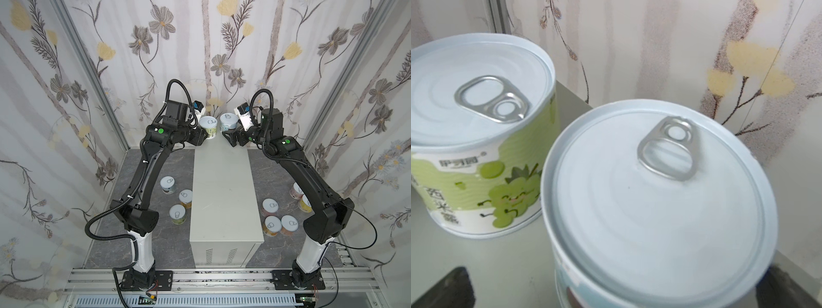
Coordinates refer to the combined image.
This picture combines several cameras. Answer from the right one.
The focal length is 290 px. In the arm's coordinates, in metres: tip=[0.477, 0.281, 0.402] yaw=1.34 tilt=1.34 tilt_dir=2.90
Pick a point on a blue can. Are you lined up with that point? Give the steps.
Blue can: at (655, 228)
Going straight down, the gripper lands at: (611, 284)
Error right in the picture ≈ 0.012 m
Error up in the picture ≈ 0.007 m
Picture right, in the arm's axes = (cos(yaw), sin(yaw)) = (cos(1.34), sin(1.34)) = (0.229, 0.973)
Picture up, in the arm's axes = (-sin(yaw), cos(yaw)) = (-0.973, 0.229)
Move = error right · picture right + error up · picture up = 0.012 · (0.229, 0.973) + 0.007 · (-0.973, 0.229) = (-0.004, 0.013) m
New position = tip + move = (0.477, 0.281) + (-0.004, 0.013) = (0.473, 0.294) m
Distance to move = √((-0.004)² + 0.013²) = 0.014 m
Lined up (within 0.02 m)? 0.014 < 0.02, so yes
